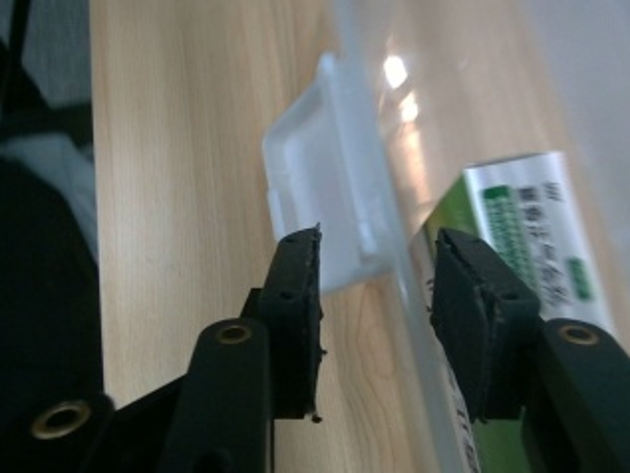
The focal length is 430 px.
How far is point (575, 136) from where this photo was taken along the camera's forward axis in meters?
0.218

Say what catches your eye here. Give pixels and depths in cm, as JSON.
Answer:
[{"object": "green-and-white box", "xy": [527, 245], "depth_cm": 11.3}]

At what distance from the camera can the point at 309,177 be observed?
161 mm

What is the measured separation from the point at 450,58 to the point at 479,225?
15.4 cm

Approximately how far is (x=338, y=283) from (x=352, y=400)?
0.081 m

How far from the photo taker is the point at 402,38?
239mm

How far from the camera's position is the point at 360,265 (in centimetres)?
12.2

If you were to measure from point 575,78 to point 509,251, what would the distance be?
169 millimetres

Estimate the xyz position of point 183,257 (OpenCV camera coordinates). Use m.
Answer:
(-0.064, 0.010, 0.218)

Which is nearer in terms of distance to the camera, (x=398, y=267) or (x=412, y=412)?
(x=398, y=267)

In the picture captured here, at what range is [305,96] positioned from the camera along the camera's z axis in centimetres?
15.6

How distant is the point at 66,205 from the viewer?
29.9cm

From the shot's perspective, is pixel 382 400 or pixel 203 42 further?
pixel 203 42

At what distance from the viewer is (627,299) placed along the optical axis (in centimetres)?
19.7

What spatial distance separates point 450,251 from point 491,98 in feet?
0.559

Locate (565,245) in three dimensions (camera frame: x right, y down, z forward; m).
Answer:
(0.067, 0.002, 0.112)

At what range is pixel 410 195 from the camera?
0.217 meters
